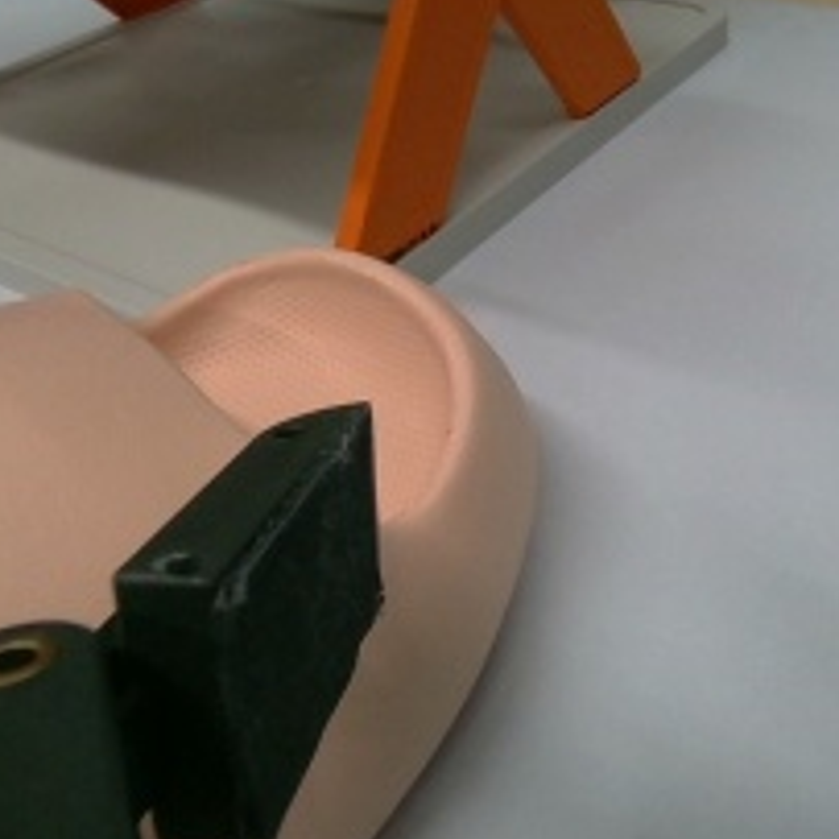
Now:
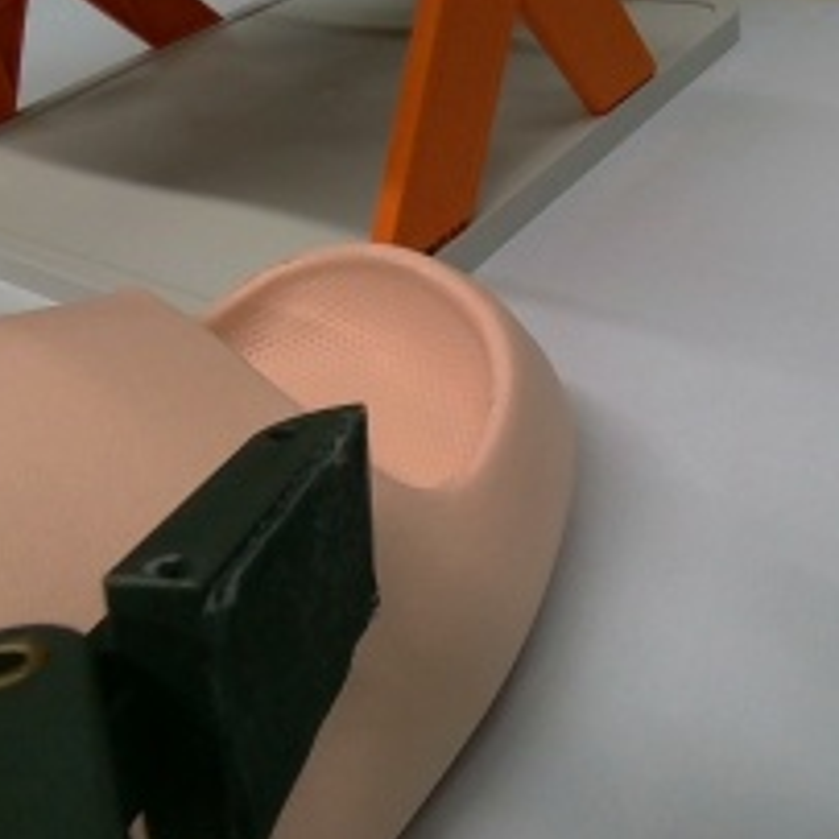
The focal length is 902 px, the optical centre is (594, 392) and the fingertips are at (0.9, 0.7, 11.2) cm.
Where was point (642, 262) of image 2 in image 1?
[616, 274]
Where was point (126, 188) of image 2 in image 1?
[84, 169]
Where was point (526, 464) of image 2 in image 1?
[488, 488]
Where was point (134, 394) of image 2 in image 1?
[61, 413]
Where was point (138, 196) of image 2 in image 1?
[97, 179]
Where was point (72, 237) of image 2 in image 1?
[23, 219]
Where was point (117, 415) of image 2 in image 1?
[40, 437]
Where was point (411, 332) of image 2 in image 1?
[369, 345]
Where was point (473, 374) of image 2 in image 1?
[433, 390]
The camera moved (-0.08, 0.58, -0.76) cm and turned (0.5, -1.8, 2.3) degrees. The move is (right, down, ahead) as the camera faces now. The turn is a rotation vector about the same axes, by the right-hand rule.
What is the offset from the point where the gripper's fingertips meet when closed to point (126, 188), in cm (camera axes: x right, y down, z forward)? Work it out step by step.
Same point in image 1: (84, 169)
Lens distortion: small, but the shift is too small to rely on once the turn is undone
Depth: about 30.4 cm
Right of the camera: about -15.9 cm
Down from the camera: about -7.0 cm
Offset = (right, down, depth) - fingertips = (-15.9, -7.0, 30.4) - (0.9, 0.7, 11.2) = (-16.8, -7.7, 19.2) cm
Between the fingers? no
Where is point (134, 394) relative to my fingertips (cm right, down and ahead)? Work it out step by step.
Same point in image 1: (61, 413)
Lens distortion: small
With the camera's turn undone = (61, 413) rotated by (-0.5, 1.8, -2.3) degrees = (100, 441)
Disparity in y = 441 - 394 = 47 px
Pixels from centre = 441 - 392 = 49 px
Depth = (focal length * move down - pixels from centre * move ahead) / disparity = (902 * 0.58 - 49 * (-0.76)) / 47 = (523.16 - (-37.24)) / 47 = 560.4 / 47 = 11.9 cm
Right of the camera = (x - centre x) * depth / focal length = (134 - 594) * 11.9 / 902 = -6.1 cm
Down from the camera = (y - centre y) * depth / focal length = (394 - 392) * 11.9 / 902 = 0.0 cm
Offset = (right, down, depth) - fingertips = (-6.1, 0.0, 11.9) - (0.9, 0.7, 11.2) = (-7.0, -0.7, 0.7) cm
Between the fingers? no
